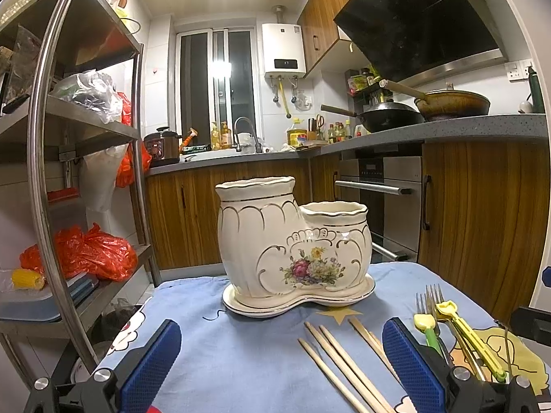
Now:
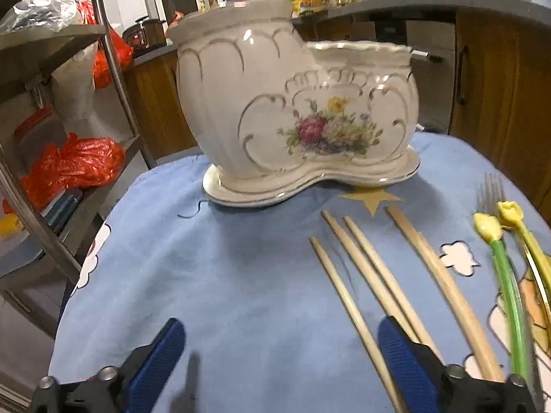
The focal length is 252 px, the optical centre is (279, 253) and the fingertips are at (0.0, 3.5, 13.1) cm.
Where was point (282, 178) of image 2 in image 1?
[279, 299]
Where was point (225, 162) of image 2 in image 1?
[243, 285]
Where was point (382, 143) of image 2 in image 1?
[345, 276]
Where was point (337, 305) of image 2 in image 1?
[316, 372]
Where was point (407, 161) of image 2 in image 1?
[366, 285]
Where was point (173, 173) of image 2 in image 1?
[196, 287]
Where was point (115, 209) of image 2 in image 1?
[147, 303]
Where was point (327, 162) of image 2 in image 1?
[309, 290]
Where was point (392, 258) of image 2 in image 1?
[351, 348]
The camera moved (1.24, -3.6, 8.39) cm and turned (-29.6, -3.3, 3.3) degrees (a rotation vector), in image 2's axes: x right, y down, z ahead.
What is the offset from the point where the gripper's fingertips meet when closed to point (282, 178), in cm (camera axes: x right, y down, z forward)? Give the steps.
In image 1: (279, 299)
Lens distortion: too large to triangulate
Depth by eye ≈ 17.1 cm
Right of the camera ≈ 0.2 cm
Down from the camera ≈ -5.3 cm
From the fingertips = (right, down, depth) - fingertips = (0.2, -5.3, 17.1) - (0.0, 3.5, 13.1) = (0.2, -8.8, 4.0) cm
Between the fingers? no
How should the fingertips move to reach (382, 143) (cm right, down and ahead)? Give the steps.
In image 1: (345, 276)
Lens distortion: too large to triangulate
Depth by eye ≈ 14.7 cm
Right of the camera ≈ 6.9 cm
Down from the camera ≈ -7.4 cm
From the fingertips = (right, down, depth) - fingertips = (6.9, -7.4, 14.7) - (0.0, 3.5, 13.1) = (6.9, -10.9, 1.6) cm
Between the fingers? no
